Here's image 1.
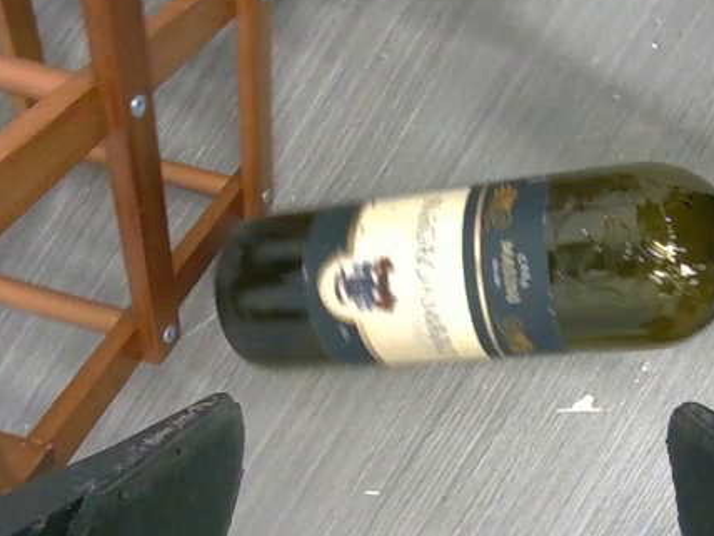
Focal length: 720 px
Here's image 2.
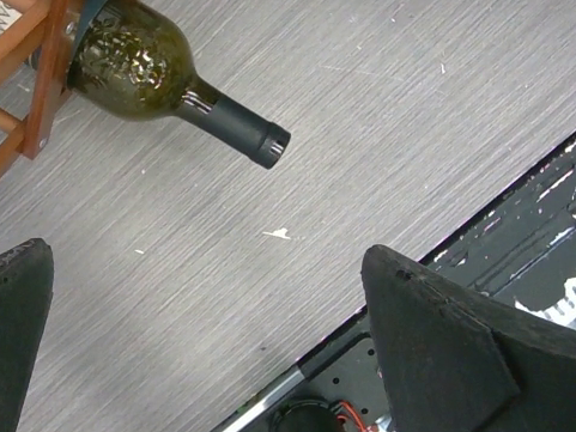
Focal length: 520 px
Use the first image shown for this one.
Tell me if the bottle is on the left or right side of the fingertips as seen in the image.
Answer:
right
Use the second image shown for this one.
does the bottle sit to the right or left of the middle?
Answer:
left
